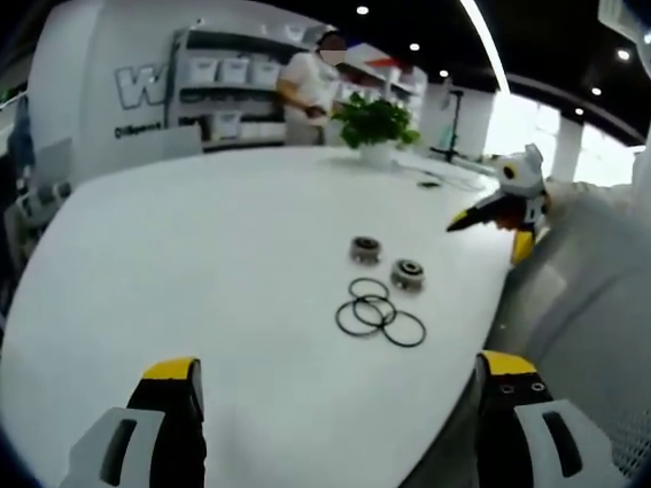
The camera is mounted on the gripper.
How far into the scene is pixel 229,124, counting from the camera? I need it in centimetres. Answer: 207.9 cm from the camera.
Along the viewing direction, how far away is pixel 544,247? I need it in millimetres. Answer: Depth: 269 mm.
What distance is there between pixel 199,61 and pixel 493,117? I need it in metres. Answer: I'd say 5.224 m.
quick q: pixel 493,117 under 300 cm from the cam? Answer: No
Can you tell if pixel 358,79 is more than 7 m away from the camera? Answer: No
